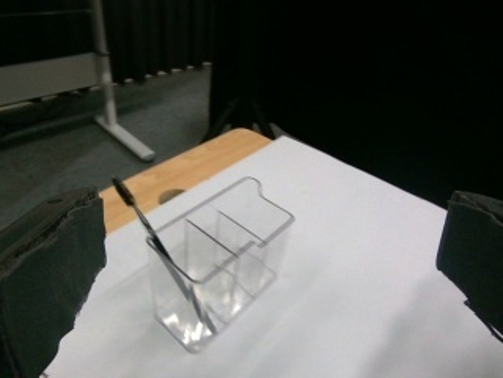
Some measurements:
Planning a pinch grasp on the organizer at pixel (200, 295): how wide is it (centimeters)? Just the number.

14.8

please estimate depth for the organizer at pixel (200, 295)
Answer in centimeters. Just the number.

24.2

